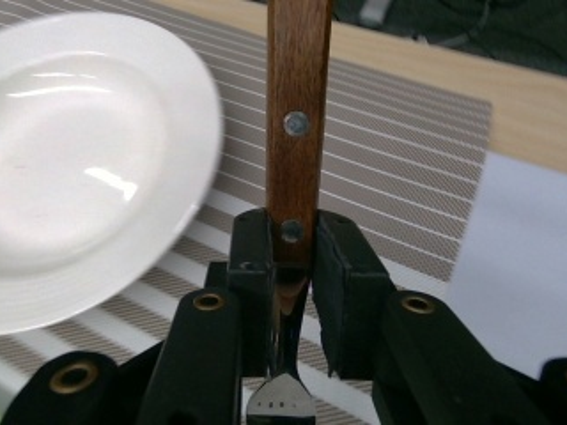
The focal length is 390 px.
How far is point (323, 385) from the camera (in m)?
0.186
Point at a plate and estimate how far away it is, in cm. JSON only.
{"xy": [50, 140], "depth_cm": 25.3}
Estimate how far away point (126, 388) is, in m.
0.061
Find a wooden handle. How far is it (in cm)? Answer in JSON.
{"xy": [296, 27], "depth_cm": 7.3}
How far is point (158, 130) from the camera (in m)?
0.236
